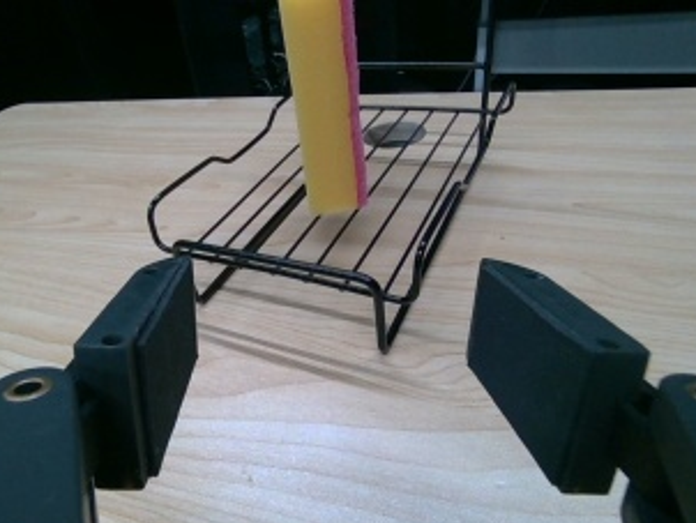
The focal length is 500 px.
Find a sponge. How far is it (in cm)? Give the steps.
Position in the image: (337, 185)
Opposite edges: (297, 108), (356, 100)
Size in pixels = sqrt((356 - 297)**2 + (108 - 100)**2) = 60 px
Actual size ~ 2.7 cm
Distance from the camera = focal length * actual size / size in pixels = 500 * 2.7 / 60 = 22.5 cm
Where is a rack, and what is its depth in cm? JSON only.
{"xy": [284, 243], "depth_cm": 31.2}
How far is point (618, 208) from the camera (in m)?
0.279
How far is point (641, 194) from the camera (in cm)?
28.5
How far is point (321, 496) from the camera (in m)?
0.182
